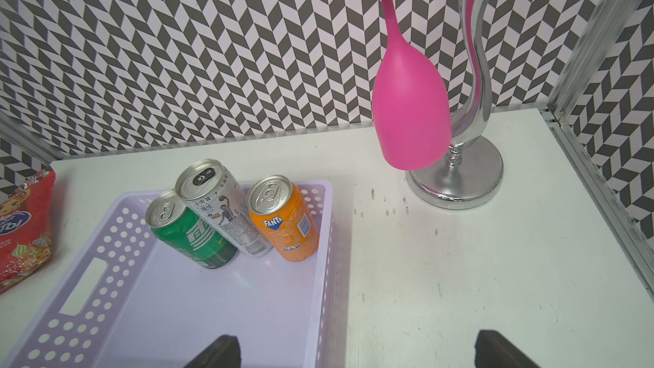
Question: Should someone who says the green can at pixel (176, 225) appears left of the gripper in the wrist camera view be corrected?
Options: yes | no
Answer: no

Question: If a marble started at the silver-white can at pixel (208, 187) and rolled straight toward the left edge of the photo, would it cross the photo's centre line?
Options: yes | no
Answer: no

